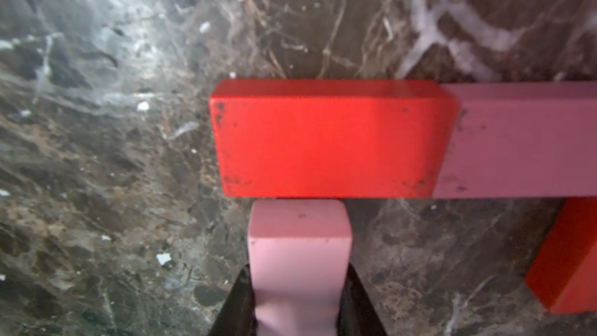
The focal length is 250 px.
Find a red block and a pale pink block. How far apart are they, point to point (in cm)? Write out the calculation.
Red block: at (310, 139), depth ≈ 6.4 cm
Pale pink block: at (300, 236), depth ≈ 6.9 cm
Gap in the image plane ≈ 2.5 cm
Depth gap = 6.9 − 6.4 = 0.5 cm
Distance = √(gap in the image plane² + depth gap²) = √(2.5² + 0.5²) = 2.5 cm
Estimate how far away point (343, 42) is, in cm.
6.7
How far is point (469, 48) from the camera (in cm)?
6.8
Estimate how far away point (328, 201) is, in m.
0.079
